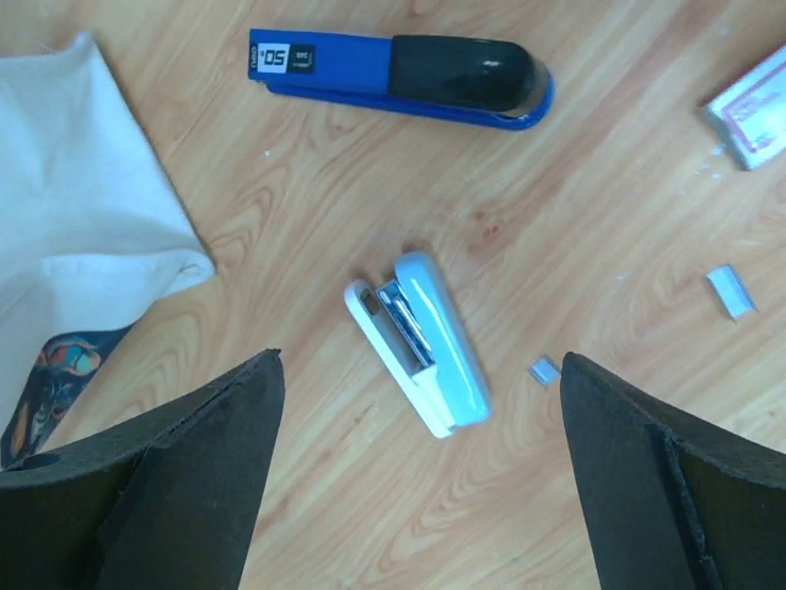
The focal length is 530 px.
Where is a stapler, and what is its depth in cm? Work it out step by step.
Position in the image: (403, 312)
Edge pixels: (389, 282), (467, 424)
Apparent size = sqrt((467 - 389)^2 + (424 - 282)^2) = 162 px
Actual size: about 9.2 cm
Distance = focal length * actual size / apparent size = 530 * 9.2 / 162 = 30.1 cm
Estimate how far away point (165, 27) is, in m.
0.30
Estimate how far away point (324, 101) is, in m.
0.29
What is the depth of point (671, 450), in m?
0.08
